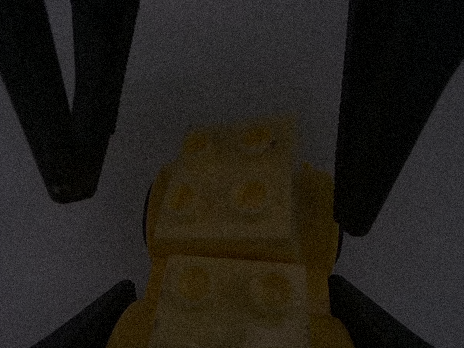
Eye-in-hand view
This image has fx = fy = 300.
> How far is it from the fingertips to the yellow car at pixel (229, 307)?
~3 cm.
